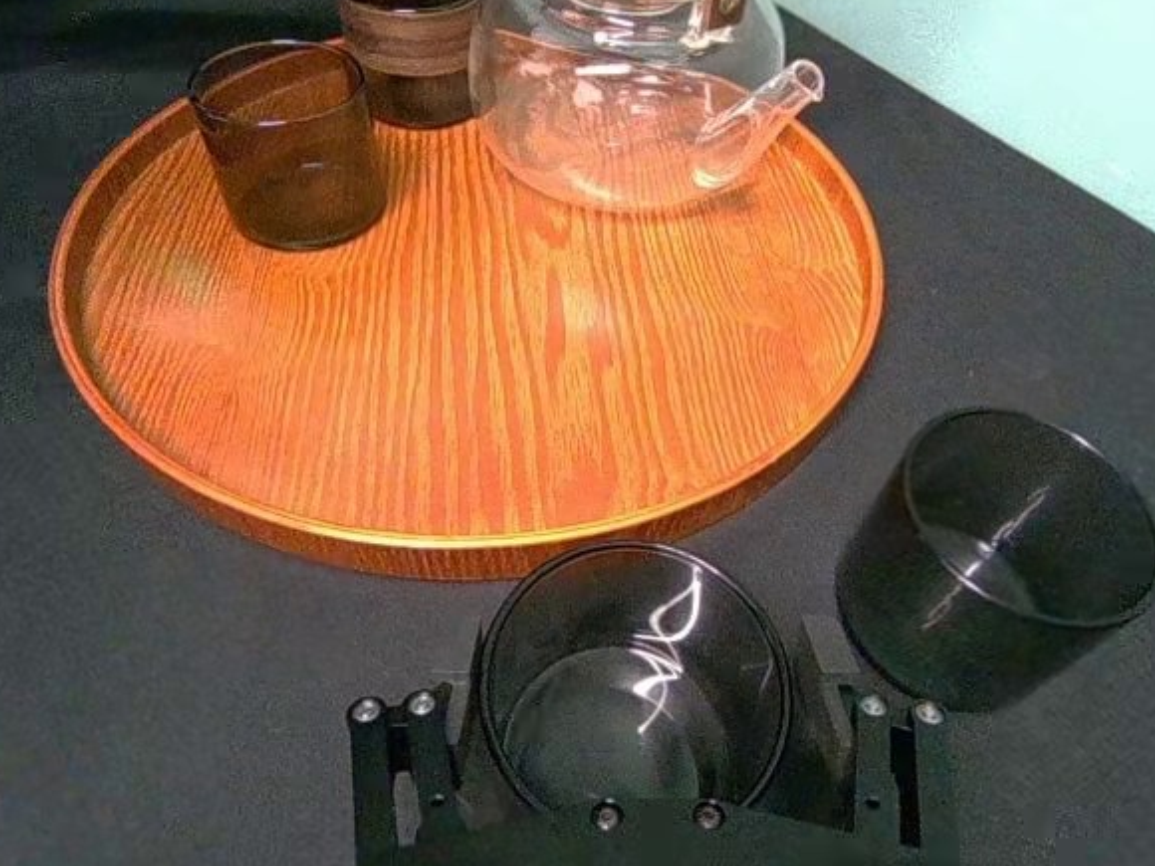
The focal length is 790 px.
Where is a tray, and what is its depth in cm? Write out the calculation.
Location: (530, 353)
Edge pixels: (55, 325), (869, 351)
Apparent size = sqrt((869 - 55)^2 + (351 - 325)^2) = 814 px
Actual size ≈ 28.7 cm
Depth = focal length * actual size / apparent size = 790 * 28.7 / 814 = 27.9 cm
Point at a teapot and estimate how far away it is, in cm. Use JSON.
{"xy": [620, 96], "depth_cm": 31.1}
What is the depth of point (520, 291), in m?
0.317
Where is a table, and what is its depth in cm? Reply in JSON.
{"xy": [1090, 311], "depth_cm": 33.6}
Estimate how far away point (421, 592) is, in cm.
23.1
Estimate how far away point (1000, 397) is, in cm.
29.9
